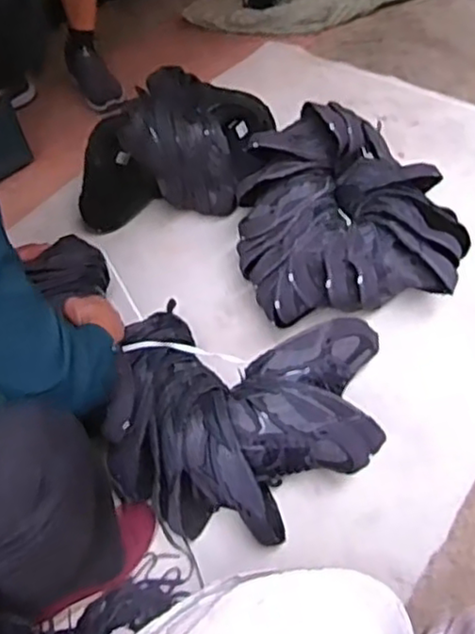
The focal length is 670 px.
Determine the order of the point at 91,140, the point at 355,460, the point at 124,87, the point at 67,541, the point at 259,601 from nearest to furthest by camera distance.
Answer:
the point at 259,601 → the point at 67,541 → the point at 355,460 → the point at 91,140 → the point at 124,87

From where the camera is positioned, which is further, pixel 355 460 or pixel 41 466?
pixel 355 460

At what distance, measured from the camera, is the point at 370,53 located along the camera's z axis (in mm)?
1821

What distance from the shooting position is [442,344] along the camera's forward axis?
119.4 cm

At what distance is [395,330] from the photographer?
47.20 inches

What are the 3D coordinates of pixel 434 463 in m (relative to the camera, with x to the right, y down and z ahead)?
(0.302, 0.222, 1.048)

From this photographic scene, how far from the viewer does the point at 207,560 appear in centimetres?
97.8

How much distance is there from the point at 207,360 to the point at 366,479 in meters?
0.30

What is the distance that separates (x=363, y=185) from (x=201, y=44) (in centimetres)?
95.0

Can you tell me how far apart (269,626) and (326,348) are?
1.702 feet

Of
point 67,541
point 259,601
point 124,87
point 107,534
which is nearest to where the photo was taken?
point 259,601

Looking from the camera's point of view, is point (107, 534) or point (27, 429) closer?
point (27, 429)

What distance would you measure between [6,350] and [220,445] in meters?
0.36

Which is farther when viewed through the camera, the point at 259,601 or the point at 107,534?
the point at 107,534

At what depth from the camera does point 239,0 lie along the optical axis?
6.965 ft

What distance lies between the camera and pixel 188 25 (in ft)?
6.54

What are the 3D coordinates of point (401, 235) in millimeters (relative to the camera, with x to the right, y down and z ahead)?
(281, -141, 1133)

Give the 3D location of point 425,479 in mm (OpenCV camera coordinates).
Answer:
(283, 243, 1029)

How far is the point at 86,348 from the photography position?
759 mm

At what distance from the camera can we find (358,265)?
1.09 meters

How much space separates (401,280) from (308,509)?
0.41 meters

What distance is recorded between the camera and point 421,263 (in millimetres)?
1128

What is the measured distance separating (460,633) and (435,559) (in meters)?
0.35
